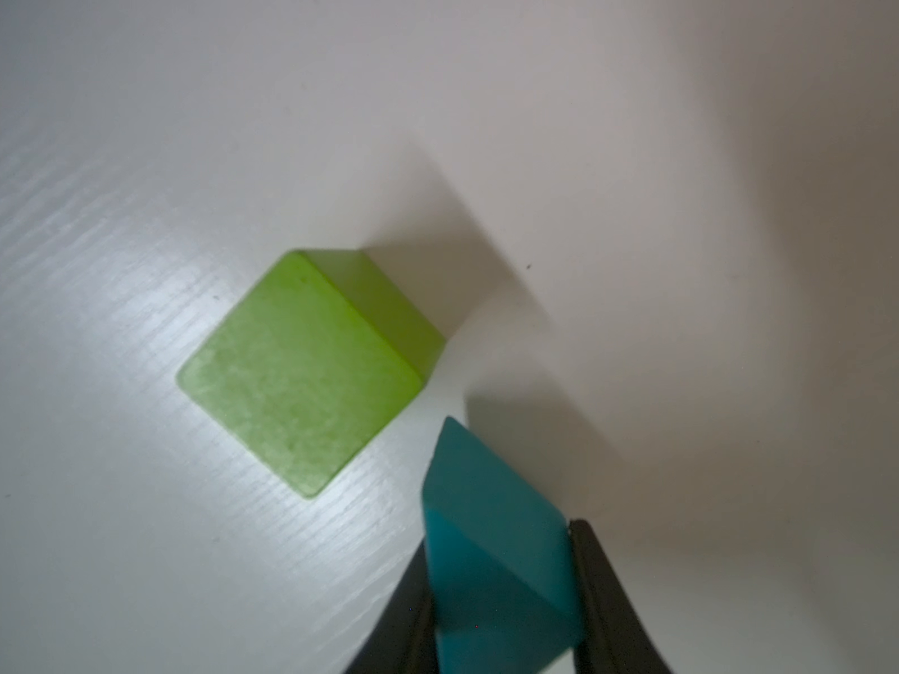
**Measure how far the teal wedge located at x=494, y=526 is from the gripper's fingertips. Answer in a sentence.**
Right now, the teal wedge located at x=494, y=526 is 2.8 cm from the gripper tips.

